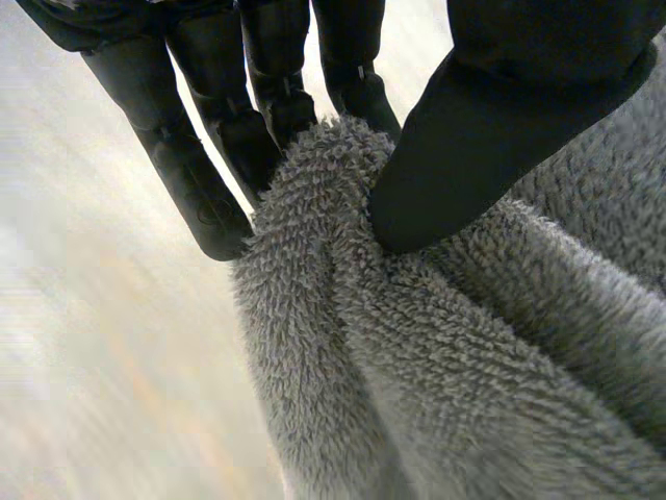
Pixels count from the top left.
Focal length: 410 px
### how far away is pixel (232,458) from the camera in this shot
approximately 49.2 centimetres

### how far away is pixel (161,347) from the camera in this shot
approximately 54.4 centimetres

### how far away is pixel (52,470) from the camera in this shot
approximately 49.5 centimetres

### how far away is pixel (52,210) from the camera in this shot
approximately 61.7 centimetres

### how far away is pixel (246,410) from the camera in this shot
approximately 51.2 centimetres

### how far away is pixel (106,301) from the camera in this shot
approximately 57.0 centimetres

